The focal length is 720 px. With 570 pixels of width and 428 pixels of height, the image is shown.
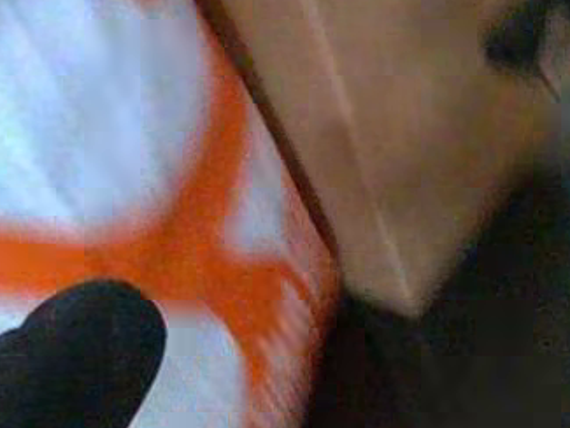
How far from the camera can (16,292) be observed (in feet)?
0.58

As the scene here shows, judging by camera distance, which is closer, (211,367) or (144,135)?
(144,135)

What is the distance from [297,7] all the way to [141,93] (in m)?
0.07

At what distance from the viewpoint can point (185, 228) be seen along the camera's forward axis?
0.23 meters

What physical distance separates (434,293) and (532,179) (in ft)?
0.29

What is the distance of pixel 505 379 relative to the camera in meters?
0.30

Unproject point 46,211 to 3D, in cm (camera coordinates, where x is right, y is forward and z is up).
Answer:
(-6.1, 18.3, 0.0)

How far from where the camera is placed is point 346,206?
32.4 centimetres

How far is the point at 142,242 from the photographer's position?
0.21 metres

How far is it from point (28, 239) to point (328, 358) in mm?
189

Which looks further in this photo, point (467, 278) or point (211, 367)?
point (467, 278)

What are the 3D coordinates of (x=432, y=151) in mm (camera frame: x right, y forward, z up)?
(69, 336, 29)

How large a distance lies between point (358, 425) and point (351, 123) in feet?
0.43

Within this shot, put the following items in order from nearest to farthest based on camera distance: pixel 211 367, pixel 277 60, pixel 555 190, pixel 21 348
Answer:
pixel 21 348, pixel 211 367, pixel 277 60, pixel 555 190

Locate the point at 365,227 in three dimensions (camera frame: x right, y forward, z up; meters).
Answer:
(0.037, 0.328, -0.007)

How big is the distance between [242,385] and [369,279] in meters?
0.12

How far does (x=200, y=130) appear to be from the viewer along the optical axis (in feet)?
0.78

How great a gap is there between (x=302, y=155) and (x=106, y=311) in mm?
228

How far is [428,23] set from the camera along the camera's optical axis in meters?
0.31

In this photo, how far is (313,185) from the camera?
32.5 cm

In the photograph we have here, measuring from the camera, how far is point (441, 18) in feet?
1.03

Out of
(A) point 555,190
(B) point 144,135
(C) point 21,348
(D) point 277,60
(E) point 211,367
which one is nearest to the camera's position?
(C) point 21,348

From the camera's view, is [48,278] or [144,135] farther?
[144,135]
